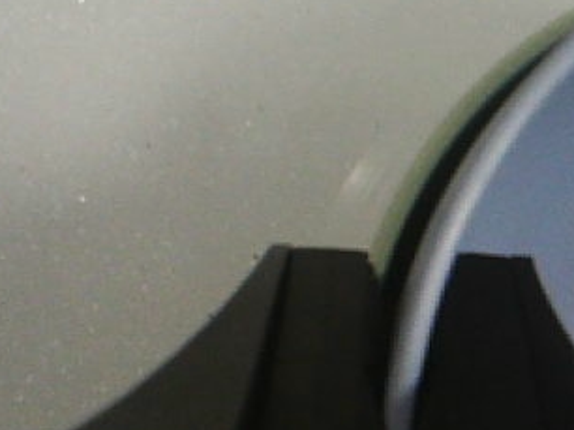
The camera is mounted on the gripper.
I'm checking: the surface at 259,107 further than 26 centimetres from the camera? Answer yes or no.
no
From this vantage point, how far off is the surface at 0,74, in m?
0.187 metres
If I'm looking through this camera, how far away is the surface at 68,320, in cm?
18.8 centimetres
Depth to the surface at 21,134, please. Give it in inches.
7.4 inches
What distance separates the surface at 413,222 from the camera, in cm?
12.3 centimetres
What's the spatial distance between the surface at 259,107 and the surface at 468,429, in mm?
114 millimetres
